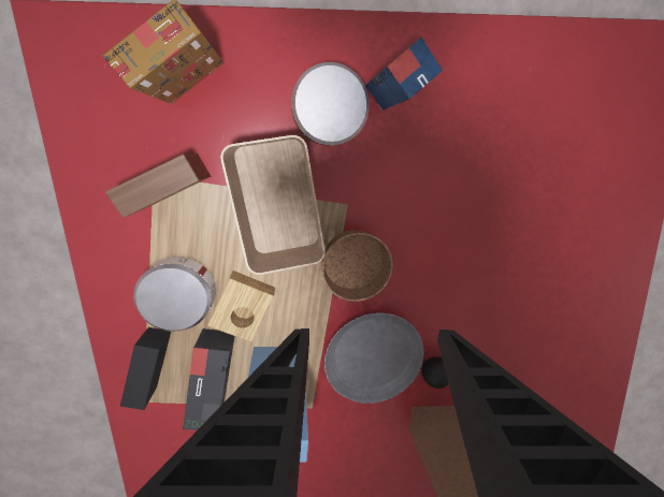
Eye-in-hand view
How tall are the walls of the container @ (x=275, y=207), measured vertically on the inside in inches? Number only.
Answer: 2.9
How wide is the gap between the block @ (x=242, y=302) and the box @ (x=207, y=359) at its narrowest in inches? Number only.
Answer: 0.4
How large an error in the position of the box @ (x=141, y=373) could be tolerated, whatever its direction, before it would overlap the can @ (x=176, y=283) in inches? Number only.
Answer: 0.7
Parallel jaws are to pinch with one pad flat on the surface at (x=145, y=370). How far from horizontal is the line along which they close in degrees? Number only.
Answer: 90
